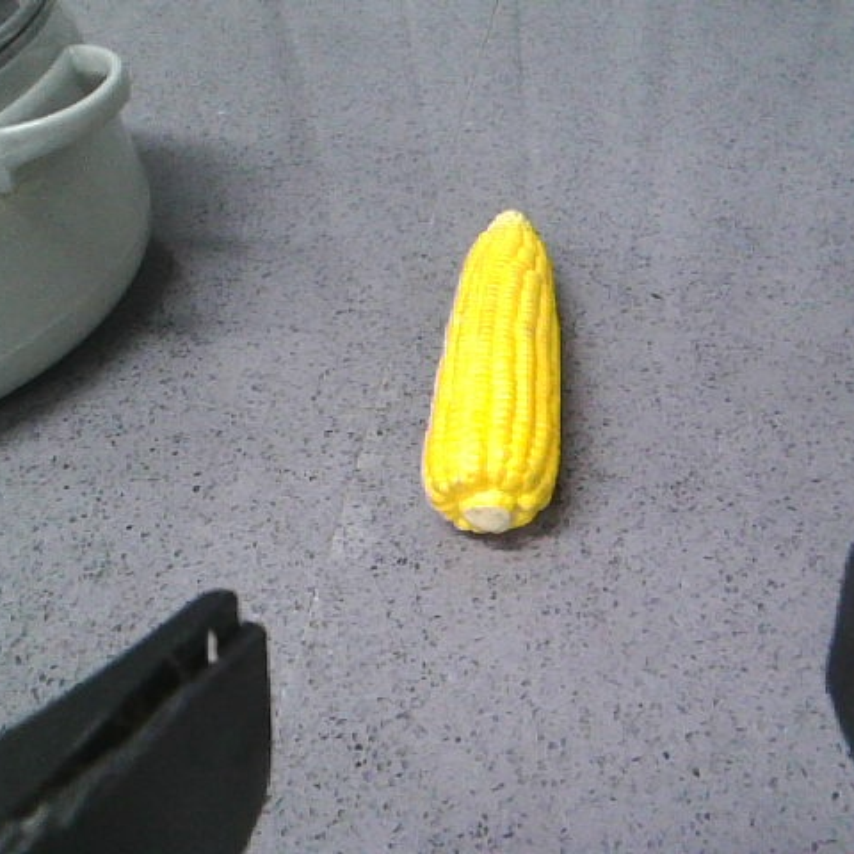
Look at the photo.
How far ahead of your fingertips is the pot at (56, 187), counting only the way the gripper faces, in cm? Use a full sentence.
The gripper's remaining advance to be level with the pot at (56, 187) is 26.0 cm.
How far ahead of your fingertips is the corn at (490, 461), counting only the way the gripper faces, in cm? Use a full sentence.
The gripper's remaining advance to be level with the corn at (490, 461) is 18.5 cm.
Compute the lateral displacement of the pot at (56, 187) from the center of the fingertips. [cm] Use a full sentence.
The horizontal offset in the image from the tool tip to the pot at (56, 187) is 19.2 cm left.
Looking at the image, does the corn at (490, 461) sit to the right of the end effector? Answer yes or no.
no
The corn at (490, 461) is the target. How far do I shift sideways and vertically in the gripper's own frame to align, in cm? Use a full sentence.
The in-plane displacement from the gripper axis to the corn at (490, 461) amounts to 1.7 cm left and 5.6 cm down.
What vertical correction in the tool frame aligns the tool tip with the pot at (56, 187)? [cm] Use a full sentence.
The gripper's vertical error to the pot at (56, 187), expressed in its own frame, is 2.9 cm up.
